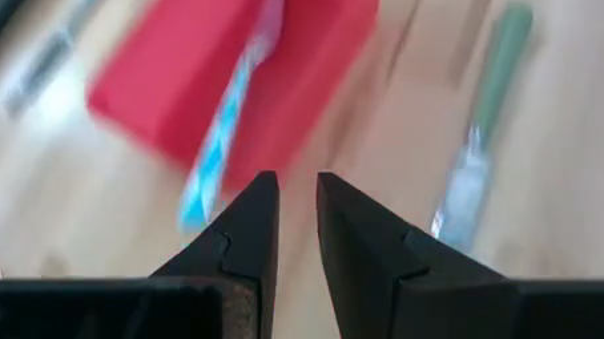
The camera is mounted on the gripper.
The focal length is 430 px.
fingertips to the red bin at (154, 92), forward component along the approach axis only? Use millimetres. 219 mm
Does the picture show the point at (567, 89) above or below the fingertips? Above
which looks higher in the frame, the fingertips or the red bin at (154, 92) The red bin at (154, 92)
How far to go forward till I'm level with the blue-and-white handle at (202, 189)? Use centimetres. 9 cm
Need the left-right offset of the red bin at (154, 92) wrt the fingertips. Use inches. 4 in to the left
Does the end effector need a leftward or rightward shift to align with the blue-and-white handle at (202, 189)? Left
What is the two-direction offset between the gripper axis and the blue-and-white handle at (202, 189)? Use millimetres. 37 mm to the left, 49 mm down
